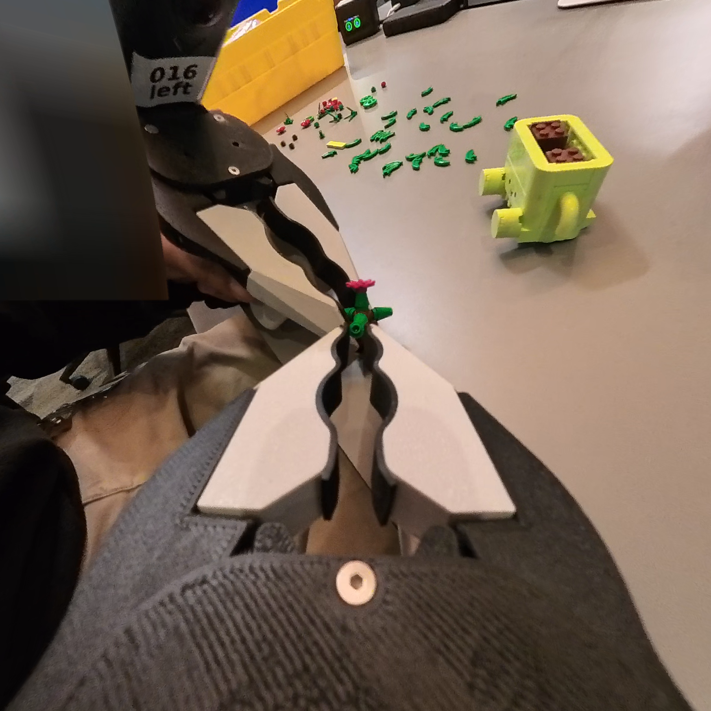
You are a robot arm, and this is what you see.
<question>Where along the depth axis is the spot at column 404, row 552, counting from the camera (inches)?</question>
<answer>5.0 in</answer>
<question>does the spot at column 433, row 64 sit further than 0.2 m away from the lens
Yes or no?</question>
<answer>yes</answer>
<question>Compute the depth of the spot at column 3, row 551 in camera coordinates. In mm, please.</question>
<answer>171 mm</answer>
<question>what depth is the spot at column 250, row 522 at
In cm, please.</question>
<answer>6.2 cm</answer>
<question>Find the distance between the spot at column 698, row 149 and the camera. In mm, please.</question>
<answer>194 mm</answer>
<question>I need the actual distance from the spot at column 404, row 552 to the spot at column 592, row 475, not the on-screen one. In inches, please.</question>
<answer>3.0 in</answer>
